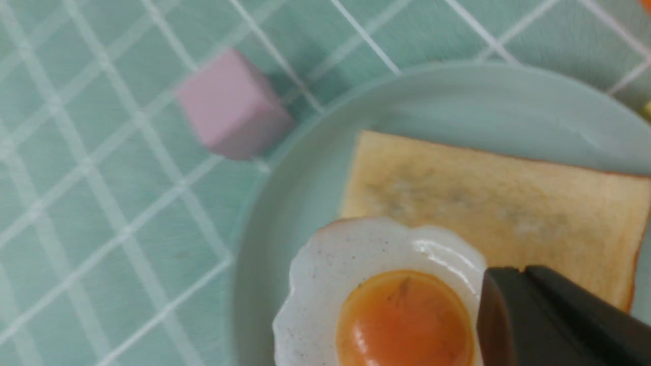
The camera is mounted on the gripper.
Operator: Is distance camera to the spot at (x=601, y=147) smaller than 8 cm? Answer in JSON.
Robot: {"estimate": false}
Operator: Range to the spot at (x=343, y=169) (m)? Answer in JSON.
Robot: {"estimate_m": 0.210}
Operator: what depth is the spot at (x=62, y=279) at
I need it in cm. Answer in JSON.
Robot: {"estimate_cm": 24.9}
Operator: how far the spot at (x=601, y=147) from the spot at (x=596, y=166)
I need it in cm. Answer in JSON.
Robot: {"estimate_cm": 0.7}
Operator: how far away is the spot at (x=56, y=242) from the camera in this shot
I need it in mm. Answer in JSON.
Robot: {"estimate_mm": 255}
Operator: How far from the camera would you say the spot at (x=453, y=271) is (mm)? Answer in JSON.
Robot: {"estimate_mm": 121}
